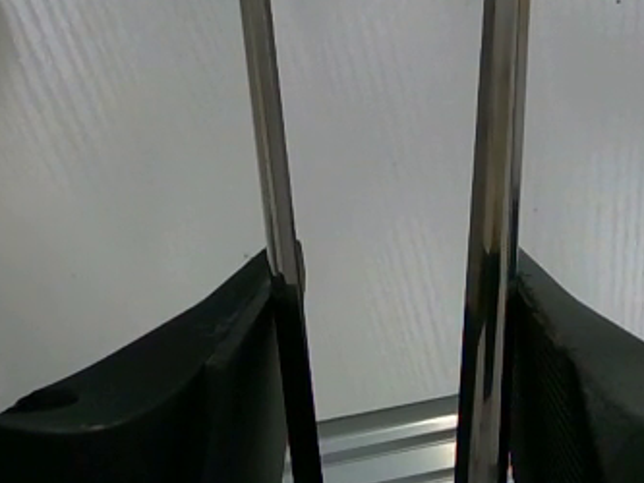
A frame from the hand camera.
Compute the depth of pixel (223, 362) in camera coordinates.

Maybe 92 millimeters.

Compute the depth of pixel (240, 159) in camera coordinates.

Maybe 261 millimeters.

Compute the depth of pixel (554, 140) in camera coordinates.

Maybe 258 millimeters.

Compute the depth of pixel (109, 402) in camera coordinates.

Maybe 77 millimeters.

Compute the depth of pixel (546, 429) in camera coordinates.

Maybe 94 millimeters.

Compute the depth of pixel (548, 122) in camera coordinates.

Maybe 253 millimeters.

